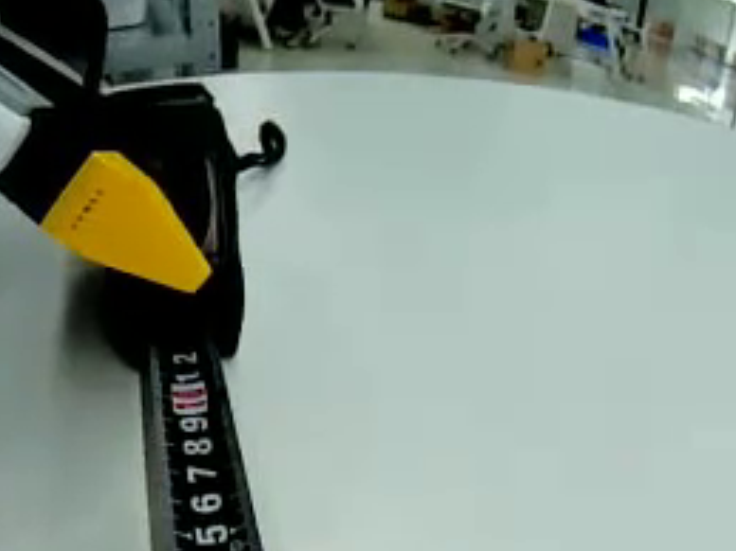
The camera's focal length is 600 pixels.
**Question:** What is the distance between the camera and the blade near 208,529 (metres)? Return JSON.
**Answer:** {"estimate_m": 0.13}

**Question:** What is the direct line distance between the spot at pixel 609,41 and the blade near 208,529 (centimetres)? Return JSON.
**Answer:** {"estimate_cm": 483}

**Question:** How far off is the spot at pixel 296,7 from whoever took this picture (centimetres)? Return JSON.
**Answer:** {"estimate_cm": 377}

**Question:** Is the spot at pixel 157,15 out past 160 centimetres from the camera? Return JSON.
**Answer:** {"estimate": false}

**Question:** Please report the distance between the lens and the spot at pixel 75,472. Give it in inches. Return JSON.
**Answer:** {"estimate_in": 6}

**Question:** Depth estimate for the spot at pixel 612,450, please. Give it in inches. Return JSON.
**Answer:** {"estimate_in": 8}

